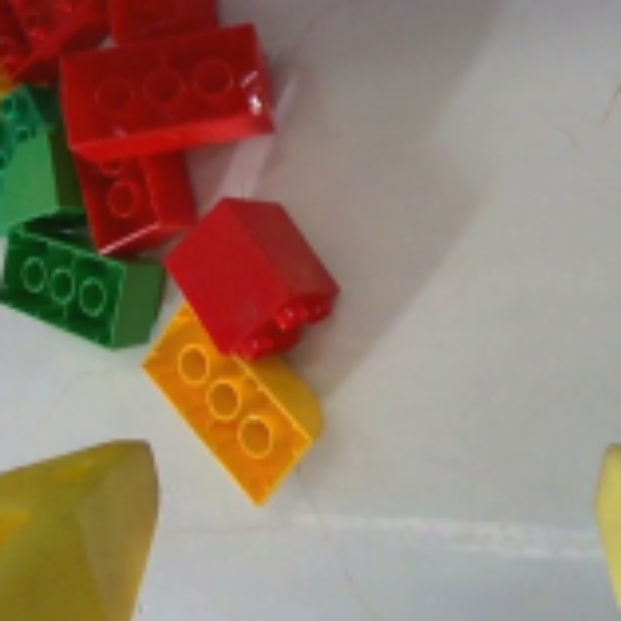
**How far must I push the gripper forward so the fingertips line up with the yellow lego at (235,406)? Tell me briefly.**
That'd be 4 inches.

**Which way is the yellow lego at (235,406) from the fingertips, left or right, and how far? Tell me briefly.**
2 inches to the left.

